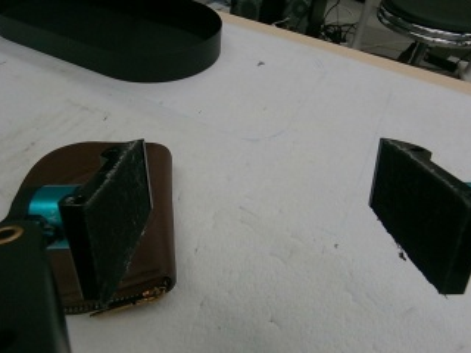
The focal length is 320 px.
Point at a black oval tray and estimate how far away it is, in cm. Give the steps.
Pixel: (144, 40)
Endpoints: (15, 41), (220, 41)
Span in pixels = 220 - 15 = 205 px
Real span: about 22.9 cm
Distance = focal length * real span / span in pixels = 320 * 22.9 / 205 = 35.7 cm
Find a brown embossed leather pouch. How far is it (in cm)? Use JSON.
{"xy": [66, 166], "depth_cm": 19.5}
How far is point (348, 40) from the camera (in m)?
1.88
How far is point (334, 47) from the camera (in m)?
0.40
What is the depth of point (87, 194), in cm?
7.6
